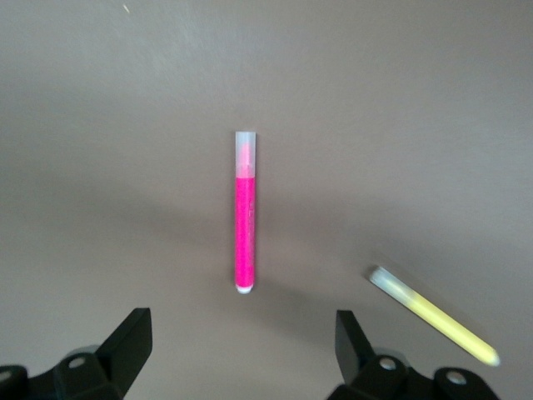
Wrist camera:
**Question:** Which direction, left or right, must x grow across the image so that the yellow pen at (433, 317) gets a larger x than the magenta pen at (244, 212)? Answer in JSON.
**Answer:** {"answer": "right"}

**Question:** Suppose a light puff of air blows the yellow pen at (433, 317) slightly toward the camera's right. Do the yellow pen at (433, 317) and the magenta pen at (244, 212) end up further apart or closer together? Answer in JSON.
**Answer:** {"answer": "further apart"}

